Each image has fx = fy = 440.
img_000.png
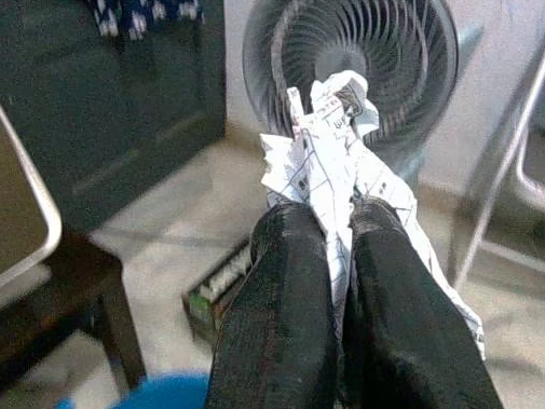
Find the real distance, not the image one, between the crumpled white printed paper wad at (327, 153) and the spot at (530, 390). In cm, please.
104.0
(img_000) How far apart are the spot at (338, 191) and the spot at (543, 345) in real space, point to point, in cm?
112.4
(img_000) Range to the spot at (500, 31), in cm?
103.8
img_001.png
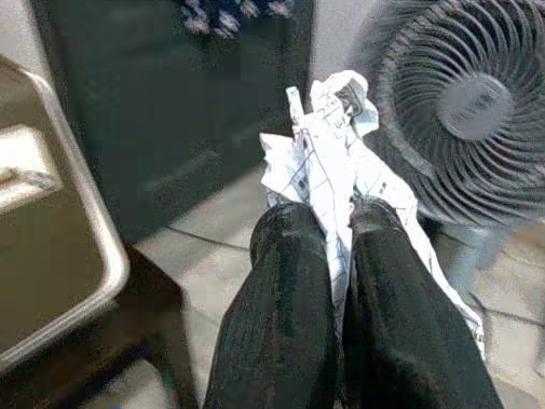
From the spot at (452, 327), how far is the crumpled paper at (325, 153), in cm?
4.1
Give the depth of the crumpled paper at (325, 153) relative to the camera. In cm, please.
8.7
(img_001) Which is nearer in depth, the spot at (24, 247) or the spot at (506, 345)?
spot at (24, 247)
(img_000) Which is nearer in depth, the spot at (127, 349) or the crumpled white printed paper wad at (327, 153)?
crumpled white printed paper wad at (327, 153)
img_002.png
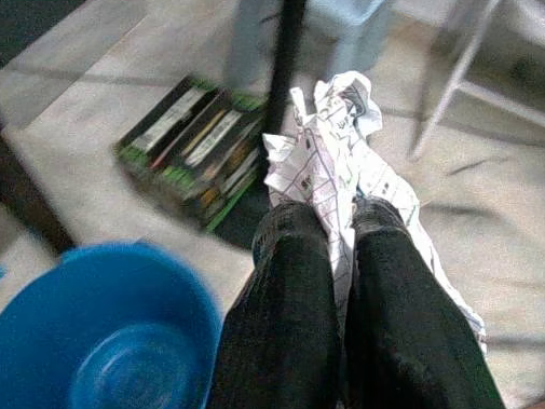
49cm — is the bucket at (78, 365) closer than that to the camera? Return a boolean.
False
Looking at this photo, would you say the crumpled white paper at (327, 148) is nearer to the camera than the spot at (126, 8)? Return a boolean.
True
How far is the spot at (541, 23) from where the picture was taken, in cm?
65.5
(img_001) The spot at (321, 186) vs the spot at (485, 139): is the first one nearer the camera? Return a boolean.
True
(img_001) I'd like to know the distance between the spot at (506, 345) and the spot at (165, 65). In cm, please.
97.9
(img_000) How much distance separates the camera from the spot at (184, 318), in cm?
100.3
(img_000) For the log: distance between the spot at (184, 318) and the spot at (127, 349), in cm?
30.3
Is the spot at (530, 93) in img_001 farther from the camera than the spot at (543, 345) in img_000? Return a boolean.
False
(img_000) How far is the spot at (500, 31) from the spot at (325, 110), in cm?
116.4
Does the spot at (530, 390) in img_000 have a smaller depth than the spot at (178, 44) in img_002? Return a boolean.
True
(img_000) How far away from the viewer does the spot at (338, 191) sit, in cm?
8.0
